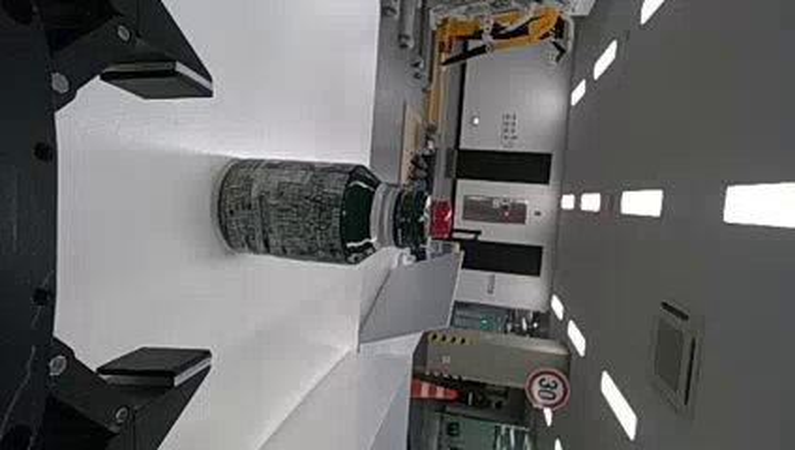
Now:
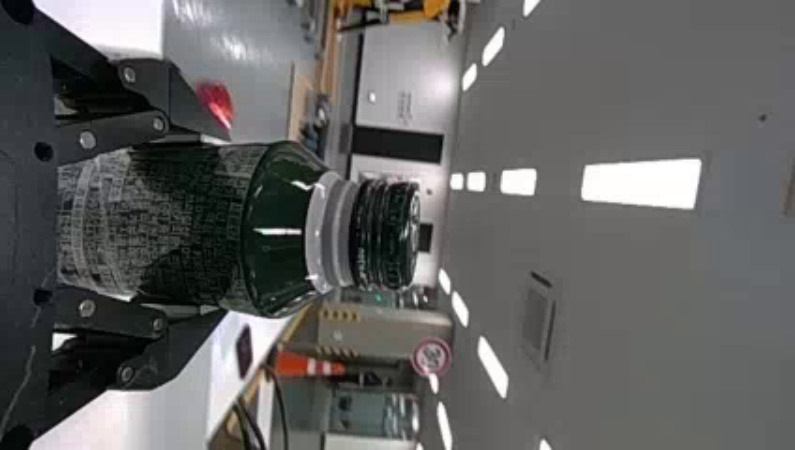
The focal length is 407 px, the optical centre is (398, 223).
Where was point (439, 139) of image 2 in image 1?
[547, 159]
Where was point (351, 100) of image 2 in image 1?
[455, 126]
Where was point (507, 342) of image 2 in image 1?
[635, 377]
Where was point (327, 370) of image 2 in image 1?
[440, 394]
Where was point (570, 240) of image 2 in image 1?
[710, 268]
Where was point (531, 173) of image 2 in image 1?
[657, 194]
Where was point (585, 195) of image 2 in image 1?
[729, 218]
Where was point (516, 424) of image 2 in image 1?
out of view
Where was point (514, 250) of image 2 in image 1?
[639, 276]
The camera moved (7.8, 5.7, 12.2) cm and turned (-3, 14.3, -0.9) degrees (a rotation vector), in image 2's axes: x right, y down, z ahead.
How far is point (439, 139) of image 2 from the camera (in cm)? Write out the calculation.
In image 1: (547, 159)
Lens distortion: small
With the camera's turn undone = (547, 159) rotated by (3, -14.3, 0.9) degrees = (441, 143)
Parallax in y = 143 - 139 = 4 px, too small to triangulate
Estimated depth ≈ 1059.8 cm
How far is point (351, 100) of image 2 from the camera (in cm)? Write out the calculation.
In image 1: (455, 126)
Lens distortion: small
With the camera's turn undone = (455, 126) rotated by (3, -14.3, 0.9) degrees = (355, 104)
Parallax in x = 355 - 351 = 4 px, too small to triangulate
Estimated depth ≈ 1035.4 cm
